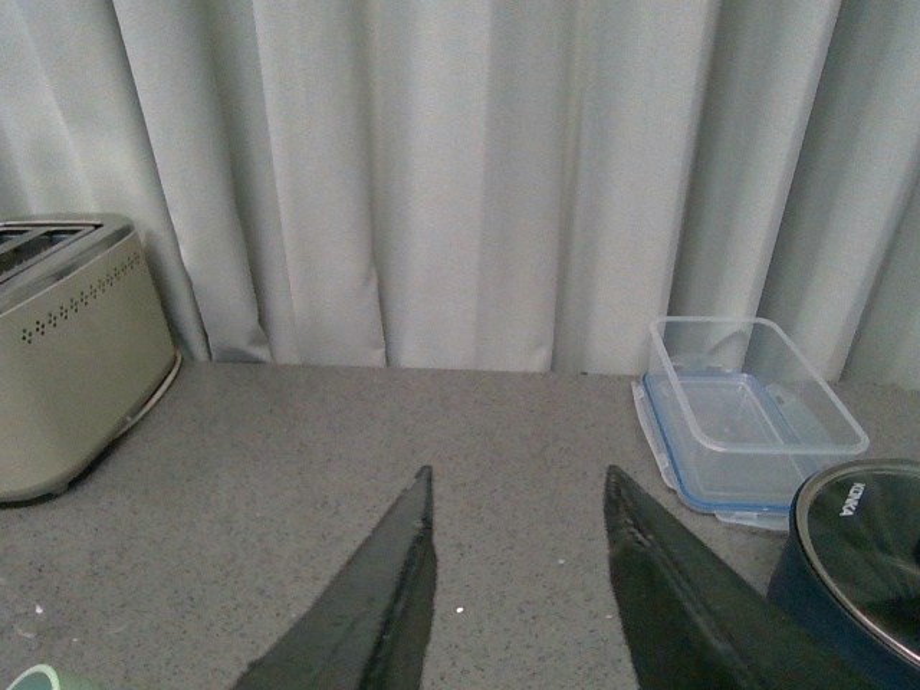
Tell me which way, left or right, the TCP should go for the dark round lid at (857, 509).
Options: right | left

right

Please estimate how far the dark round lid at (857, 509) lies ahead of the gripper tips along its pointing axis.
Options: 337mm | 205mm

205mm

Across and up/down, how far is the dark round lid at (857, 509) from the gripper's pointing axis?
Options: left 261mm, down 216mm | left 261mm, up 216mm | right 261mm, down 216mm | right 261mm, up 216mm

right 261mm, down 216mm

